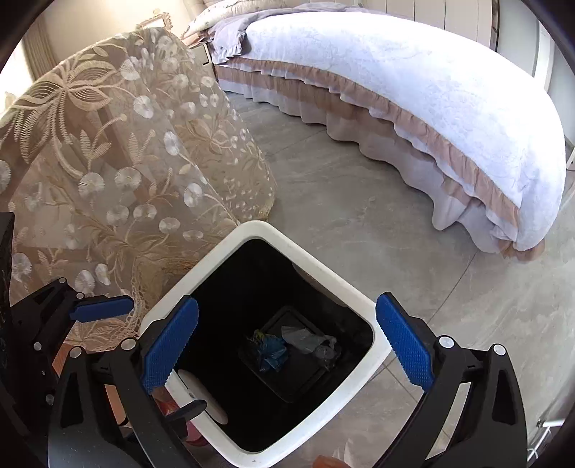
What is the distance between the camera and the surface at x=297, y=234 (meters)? Estimated at 0.589 meters.
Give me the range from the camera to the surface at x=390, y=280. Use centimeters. It's roughly 48.0 centimeters from the lens.
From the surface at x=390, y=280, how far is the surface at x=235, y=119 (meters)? About 0.485 meters.
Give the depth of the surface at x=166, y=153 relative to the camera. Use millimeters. Close to 163 millimeters.
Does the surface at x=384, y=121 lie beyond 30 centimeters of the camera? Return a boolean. True
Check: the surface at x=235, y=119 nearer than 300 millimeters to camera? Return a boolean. False
